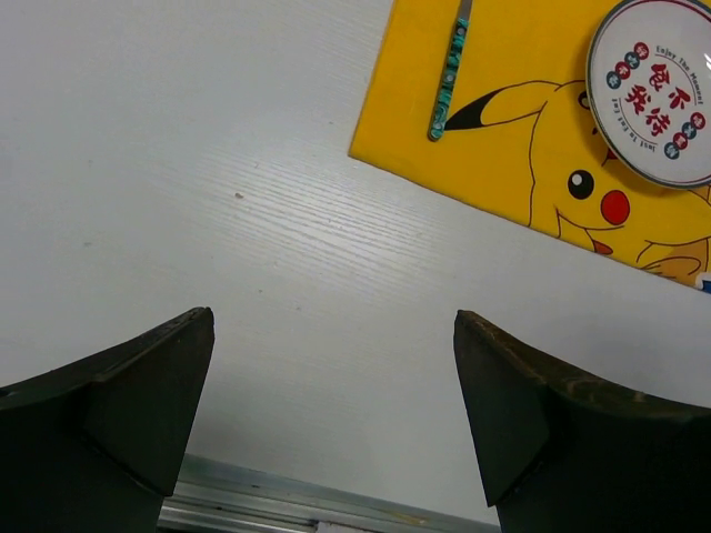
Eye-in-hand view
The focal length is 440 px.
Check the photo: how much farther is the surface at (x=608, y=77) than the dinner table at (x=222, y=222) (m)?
0.075 meters
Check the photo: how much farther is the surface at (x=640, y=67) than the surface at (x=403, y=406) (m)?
0.063 meters
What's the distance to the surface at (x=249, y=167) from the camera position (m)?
0.360 meters
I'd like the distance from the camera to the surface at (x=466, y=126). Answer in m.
0.399 meters
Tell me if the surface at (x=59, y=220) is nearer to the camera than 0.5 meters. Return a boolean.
true
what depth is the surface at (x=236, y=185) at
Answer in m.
0.357 meters
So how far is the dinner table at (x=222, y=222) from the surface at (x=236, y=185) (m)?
0.032 meters
